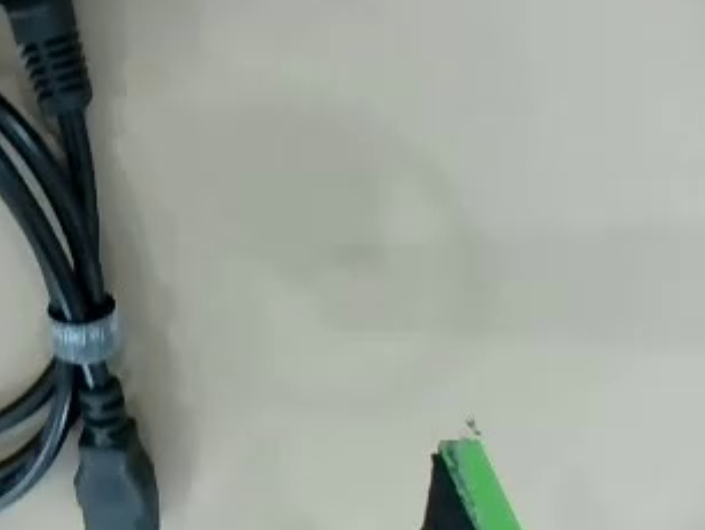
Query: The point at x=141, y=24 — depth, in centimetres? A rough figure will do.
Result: 19 cm
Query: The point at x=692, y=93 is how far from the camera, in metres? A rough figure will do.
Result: 0.20 m
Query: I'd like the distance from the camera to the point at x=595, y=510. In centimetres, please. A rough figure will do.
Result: 25 cm
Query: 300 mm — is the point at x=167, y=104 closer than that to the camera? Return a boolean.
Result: true
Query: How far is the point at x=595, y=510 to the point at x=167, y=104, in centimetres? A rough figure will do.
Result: 17 cm
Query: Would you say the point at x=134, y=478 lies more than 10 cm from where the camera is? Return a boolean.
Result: true
